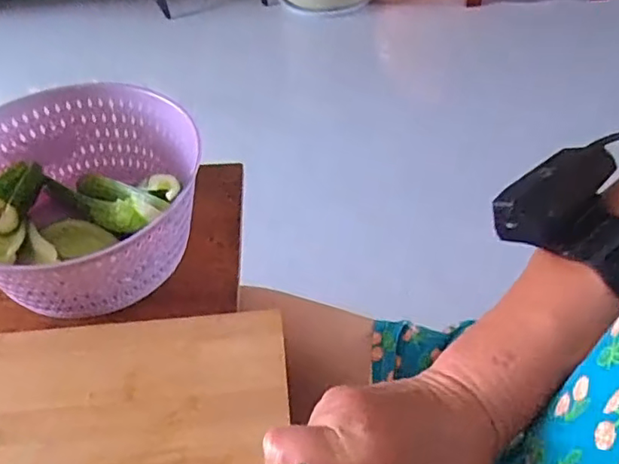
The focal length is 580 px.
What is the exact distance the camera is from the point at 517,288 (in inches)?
13.00

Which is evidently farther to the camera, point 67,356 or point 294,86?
point 294,86

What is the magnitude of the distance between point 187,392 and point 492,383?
0.654 ft

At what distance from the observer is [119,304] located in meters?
0.452

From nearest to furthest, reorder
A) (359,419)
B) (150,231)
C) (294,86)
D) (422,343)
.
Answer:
(359,419) → (150,231) → (422,343) → (294,86)

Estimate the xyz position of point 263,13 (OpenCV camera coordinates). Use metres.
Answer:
(-0.141, -0.666, 1.771)

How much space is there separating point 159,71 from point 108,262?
5.697 ft

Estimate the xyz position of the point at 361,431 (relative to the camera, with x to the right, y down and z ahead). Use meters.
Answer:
(0.023, 0.091, 0.263)

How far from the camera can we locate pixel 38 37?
181.6cm

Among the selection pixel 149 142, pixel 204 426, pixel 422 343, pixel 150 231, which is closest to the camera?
pixel 204 426

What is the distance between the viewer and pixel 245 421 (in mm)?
373

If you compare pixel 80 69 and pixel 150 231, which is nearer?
pixel 150 231

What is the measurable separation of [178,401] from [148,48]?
5.716 feet

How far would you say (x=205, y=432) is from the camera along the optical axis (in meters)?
0.367

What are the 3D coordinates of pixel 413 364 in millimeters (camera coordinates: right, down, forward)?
(82, 105, 458)

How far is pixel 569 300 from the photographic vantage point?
312 millimetres

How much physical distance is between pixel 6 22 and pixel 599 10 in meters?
1.828

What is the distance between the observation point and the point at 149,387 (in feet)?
1.270

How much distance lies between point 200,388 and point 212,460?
5.1cm

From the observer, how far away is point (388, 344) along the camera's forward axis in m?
0.467

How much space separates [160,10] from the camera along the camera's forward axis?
1776 mm

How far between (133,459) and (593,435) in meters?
0.260

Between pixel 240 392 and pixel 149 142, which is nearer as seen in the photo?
pixel 240 392
